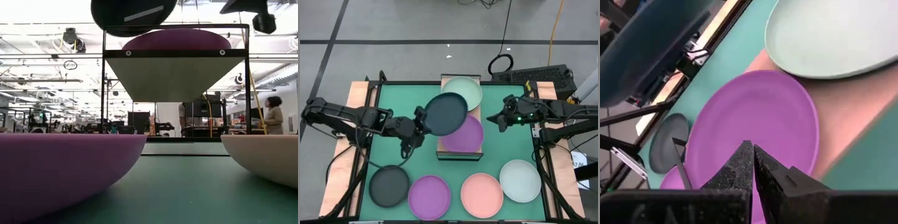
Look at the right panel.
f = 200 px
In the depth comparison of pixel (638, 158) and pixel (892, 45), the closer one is pixel (892, 45).
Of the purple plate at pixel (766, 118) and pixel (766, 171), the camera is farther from the purple plate at pixel (766, 118).
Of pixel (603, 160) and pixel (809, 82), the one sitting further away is pixel (603, 160).
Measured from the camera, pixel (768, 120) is 24.9 centimetres away.
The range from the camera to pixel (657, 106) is 65.5 centimetres.
